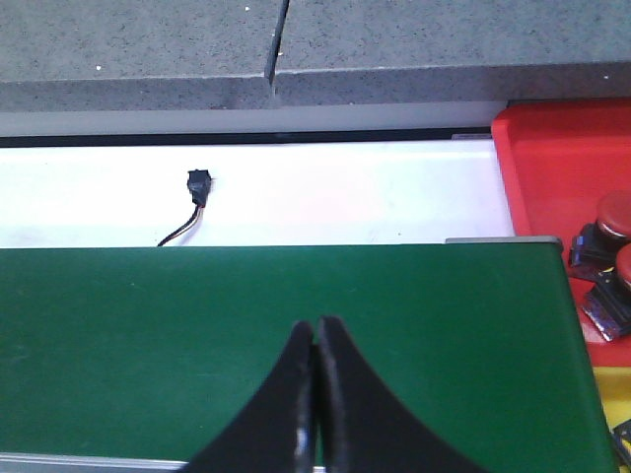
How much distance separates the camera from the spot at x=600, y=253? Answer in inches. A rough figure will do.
14 in
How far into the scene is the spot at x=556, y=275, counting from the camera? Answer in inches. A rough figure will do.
12 in
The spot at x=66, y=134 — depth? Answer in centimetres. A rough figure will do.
54 cm
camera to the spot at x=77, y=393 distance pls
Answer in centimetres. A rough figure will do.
31 cm
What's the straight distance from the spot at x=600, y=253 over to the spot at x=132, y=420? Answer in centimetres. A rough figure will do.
33 cm
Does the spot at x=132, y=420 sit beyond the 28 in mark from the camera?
No
